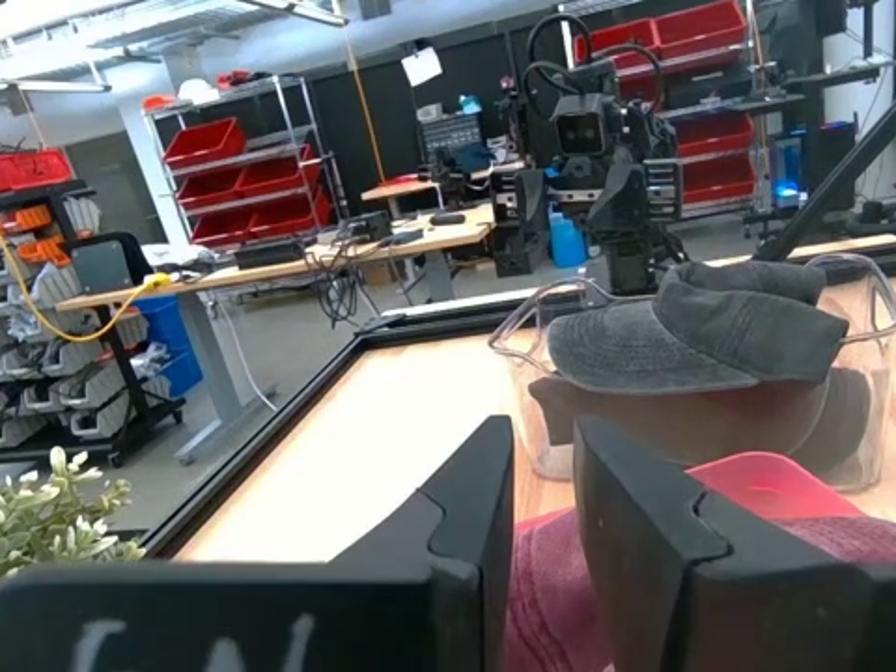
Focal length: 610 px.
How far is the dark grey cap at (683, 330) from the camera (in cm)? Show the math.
True size ≈ 17.6 cm
Edges: (548, 342), (838, 318)
Apparent size = sqrt((838 - 548)^2 + (342 - 318)^2) = 291 px
Depth = focal length * true size / apparent size = 610 * 17.6 / 291 = 36.9 cm
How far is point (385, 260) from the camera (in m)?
2.105
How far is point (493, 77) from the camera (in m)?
4.454
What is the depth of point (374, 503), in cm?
46.7
